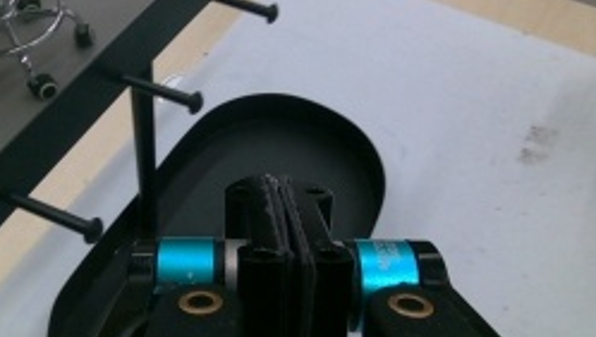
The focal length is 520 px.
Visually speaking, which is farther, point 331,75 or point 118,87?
point 331,75

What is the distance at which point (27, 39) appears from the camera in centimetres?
136.1

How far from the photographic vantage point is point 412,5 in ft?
1.86

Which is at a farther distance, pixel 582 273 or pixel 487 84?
pixel 487 84

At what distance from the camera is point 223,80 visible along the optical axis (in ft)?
1.52

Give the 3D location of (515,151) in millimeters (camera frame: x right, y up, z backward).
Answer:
(178, 13, -462)

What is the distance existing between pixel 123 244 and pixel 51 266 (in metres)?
0.05

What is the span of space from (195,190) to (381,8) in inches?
11.58

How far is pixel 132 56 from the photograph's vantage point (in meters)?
0.21

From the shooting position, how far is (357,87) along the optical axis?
1.586ft

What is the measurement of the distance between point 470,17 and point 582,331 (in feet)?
1.07

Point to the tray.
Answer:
[219, 206]

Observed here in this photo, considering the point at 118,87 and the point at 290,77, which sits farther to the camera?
the point at 290,77

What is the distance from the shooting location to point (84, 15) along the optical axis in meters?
1.47

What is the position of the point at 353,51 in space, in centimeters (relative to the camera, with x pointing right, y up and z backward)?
(4.9, 11.0, -51.1)

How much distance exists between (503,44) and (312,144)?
24.3 centimetres

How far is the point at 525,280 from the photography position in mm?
388

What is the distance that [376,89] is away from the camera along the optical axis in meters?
0.48
